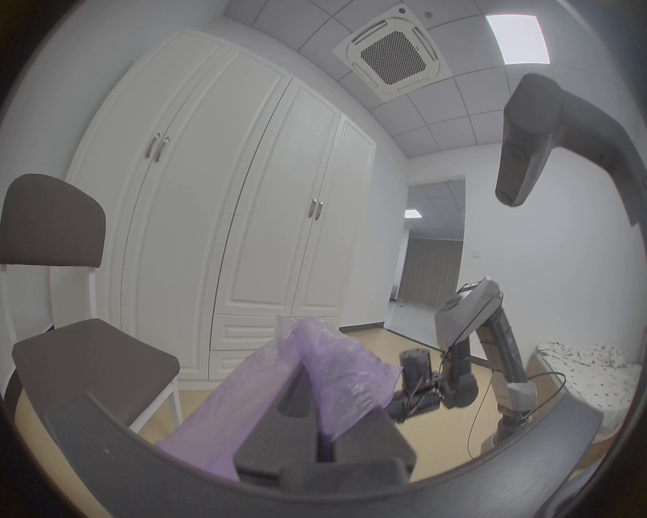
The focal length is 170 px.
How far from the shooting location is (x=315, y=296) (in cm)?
101.1

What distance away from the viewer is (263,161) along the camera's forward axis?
72.2 centimetres

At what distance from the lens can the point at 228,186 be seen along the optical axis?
65.0 centimetres

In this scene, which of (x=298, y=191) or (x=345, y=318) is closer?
(x=298, y=191)

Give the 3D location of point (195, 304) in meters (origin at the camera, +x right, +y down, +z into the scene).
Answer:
(-0.533, 0.185, 0.616)

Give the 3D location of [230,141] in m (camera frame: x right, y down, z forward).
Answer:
(-0.402, -0.514, 0.615)

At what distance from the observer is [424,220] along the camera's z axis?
15.385 ft

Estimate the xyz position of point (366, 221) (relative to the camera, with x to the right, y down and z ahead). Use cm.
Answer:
(52.5, -47.8, 208.5)

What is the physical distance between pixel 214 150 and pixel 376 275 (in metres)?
2.236

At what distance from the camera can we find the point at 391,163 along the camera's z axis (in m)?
2.350

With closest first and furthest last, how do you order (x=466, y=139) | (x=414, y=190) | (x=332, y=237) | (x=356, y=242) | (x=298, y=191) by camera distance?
(x=298, y=191) → (x=332, y=237) → (x=356, y=242) → (x=466, y=139) → (x=414, y=190)

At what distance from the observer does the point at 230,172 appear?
0.642 m

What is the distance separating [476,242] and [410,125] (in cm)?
183.3

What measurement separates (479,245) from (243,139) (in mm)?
2544

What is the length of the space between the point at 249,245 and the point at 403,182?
2778 mm

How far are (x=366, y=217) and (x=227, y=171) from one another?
1.721m

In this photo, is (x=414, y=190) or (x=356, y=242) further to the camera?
(x=414, y=190)

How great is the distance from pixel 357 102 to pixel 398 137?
0.888 meters

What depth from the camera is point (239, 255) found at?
0.717 meters

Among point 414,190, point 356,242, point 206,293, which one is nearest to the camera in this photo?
point 206,293

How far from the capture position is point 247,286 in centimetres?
75.5

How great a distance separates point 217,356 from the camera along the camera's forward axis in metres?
0.683

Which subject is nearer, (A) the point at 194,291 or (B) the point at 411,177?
(A) the point at 194,291
